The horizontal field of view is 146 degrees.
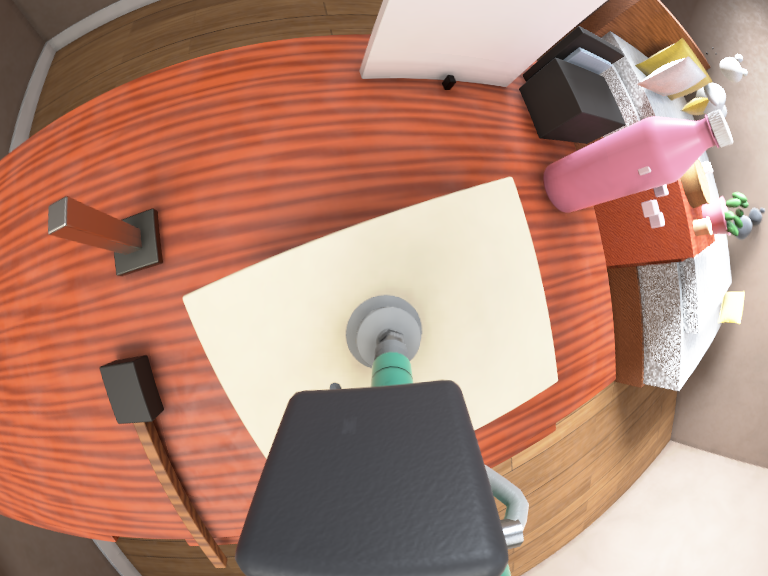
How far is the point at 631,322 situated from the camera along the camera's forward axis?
4.301 feet

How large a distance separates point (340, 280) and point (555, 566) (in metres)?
2.624

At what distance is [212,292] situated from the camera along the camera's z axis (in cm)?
15.1

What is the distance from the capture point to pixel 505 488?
6.5 centimetres

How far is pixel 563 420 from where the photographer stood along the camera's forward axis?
1339 millimetres

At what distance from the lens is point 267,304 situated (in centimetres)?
15.8

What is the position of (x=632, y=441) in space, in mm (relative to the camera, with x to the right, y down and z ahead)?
(1950, 1204, 1578)

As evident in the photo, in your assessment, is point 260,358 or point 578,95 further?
point 578,95

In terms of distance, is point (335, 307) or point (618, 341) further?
point (618, 341)

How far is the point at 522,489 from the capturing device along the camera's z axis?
1.270m

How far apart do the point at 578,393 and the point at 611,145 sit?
1.122 ft

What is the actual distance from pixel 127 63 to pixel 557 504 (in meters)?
3.502

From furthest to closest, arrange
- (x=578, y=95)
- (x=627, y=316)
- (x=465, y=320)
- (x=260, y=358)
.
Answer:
(x=627, y=316) → (x=578, y=95) → (x=465, y=320) → (x=260, y=358)

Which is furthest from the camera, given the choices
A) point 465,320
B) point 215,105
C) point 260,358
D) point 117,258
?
point 215,105

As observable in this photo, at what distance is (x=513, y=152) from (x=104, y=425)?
0.605 meters

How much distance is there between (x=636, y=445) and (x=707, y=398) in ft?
3.111

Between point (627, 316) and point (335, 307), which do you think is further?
point (627, 316)

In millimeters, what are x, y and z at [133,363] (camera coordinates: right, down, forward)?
(-227, 68, 201)

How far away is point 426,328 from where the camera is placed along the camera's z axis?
0.177m

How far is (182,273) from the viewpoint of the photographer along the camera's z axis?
0.807 ft

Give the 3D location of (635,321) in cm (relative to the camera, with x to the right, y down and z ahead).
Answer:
(142.0, 18.9, 128.2)

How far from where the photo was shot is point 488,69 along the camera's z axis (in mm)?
303

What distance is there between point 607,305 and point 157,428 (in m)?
0.626
